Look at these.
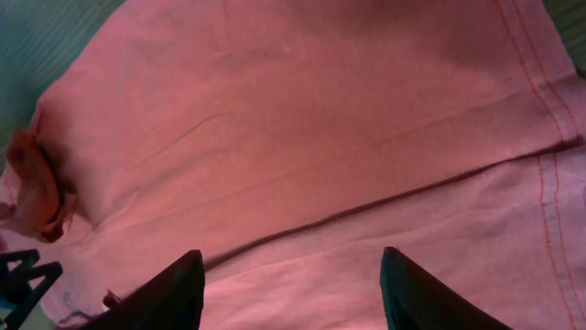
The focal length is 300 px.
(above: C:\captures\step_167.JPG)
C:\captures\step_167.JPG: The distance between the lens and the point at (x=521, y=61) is 15.5 centimeters.
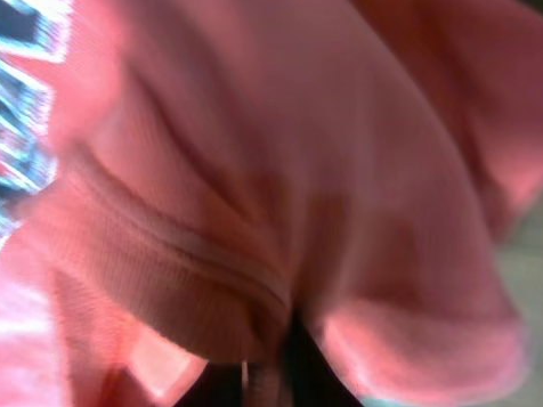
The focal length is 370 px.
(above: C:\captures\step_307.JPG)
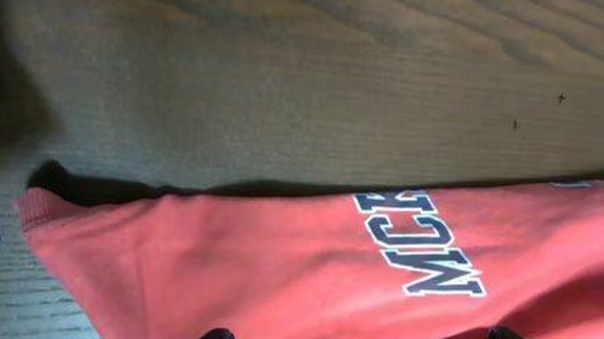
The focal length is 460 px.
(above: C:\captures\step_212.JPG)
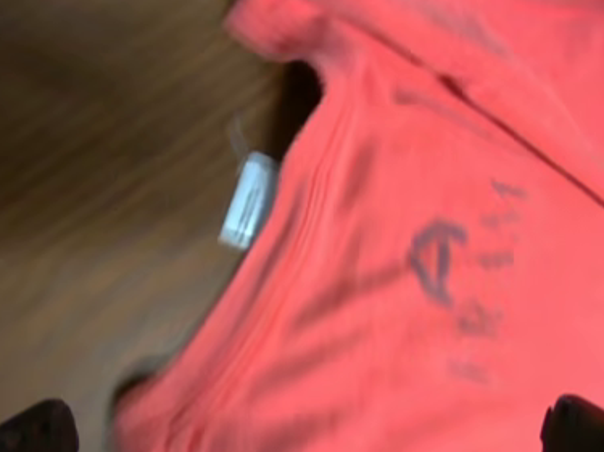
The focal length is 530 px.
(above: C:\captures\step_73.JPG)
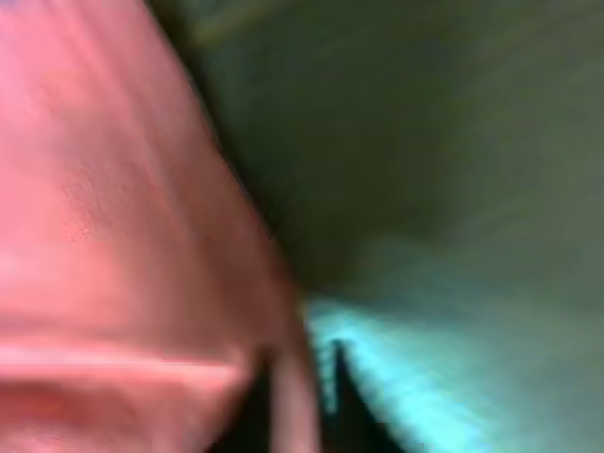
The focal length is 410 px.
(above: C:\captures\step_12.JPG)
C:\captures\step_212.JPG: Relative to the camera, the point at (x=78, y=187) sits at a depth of 20.9 centimeters.
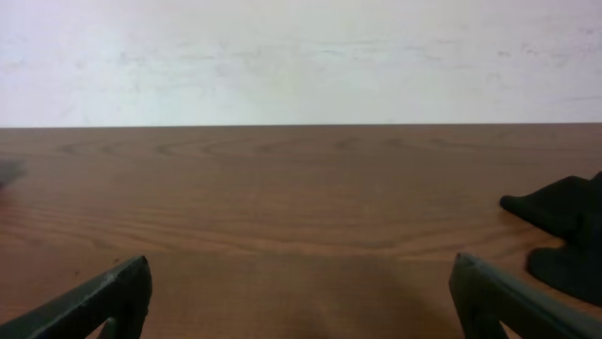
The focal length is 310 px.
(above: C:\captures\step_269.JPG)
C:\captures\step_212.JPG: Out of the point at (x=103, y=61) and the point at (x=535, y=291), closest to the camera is the point at (x=103, y=61).
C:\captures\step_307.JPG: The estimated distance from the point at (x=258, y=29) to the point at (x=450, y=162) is 7.3 centimeters.
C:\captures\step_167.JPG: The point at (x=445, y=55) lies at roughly 16.7 centimeters from the camera.
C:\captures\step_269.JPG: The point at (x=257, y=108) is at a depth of 59.7 centimeters.
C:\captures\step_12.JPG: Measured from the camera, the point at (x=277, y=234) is 11.2 centimeters away.
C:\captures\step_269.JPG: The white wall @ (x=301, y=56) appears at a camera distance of 54.0 centimeters.
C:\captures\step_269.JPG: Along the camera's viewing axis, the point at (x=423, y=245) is 32.4 centimeters out.
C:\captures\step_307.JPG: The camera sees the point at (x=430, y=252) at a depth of 12.5 centimeters.
